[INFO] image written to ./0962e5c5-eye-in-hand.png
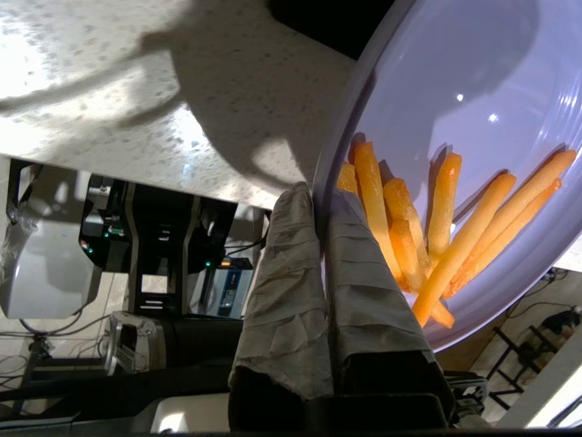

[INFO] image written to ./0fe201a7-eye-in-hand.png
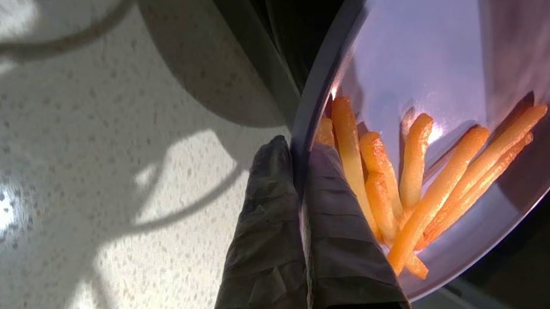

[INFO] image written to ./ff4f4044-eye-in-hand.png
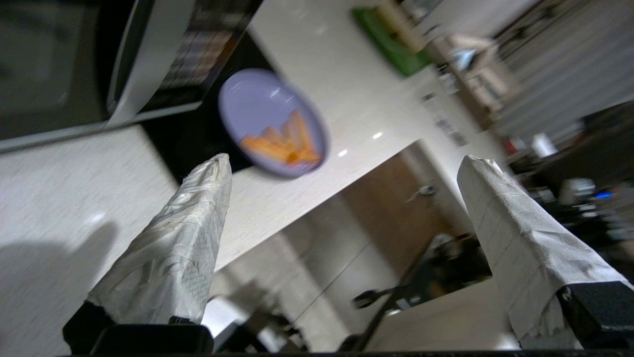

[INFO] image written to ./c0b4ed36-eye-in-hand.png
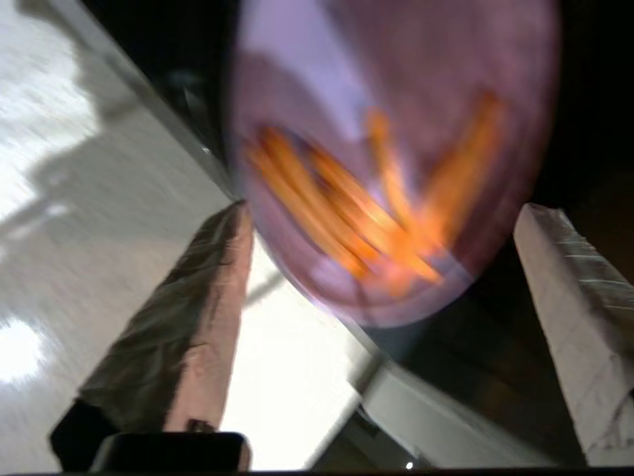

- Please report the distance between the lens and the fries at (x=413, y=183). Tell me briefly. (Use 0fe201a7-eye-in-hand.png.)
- Depth: 17.0 cm.
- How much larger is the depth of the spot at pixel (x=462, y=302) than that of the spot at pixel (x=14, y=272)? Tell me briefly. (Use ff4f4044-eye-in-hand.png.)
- Looks like 18.7 cm.
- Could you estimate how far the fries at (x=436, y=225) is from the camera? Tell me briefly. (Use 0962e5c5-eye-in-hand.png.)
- Approximately 17.2 cm.
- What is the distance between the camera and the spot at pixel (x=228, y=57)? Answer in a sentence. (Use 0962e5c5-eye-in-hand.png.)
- The spot at pixel (x=228, y=57) sits about 19.2 cm away.
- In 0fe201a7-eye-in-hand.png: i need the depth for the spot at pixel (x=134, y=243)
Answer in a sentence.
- It's 21.0 cm away.
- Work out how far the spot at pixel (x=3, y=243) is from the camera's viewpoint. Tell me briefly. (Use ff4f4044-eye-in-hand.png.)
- Around 24.0 cm.
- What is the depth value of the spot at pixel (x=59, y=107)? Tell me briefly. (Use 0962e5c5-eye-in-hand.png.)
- Depth: 17.3 cm.
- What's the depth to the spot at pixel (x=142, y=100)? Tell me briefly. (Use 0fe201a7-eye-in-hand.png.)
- Roughly 18.9 cm from the viewpoint.
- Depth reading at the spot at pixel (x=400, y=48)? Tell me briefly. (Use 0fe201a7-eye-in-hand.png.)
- Estimated at 14.5 cm.
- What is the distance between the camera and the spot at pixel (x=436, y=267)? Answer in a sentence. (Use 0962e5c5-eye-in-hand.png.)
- I'd say 17.5 cm.
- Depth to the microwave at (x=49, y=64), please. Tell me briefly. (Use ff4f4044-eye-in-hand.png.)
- 22.1 cm.
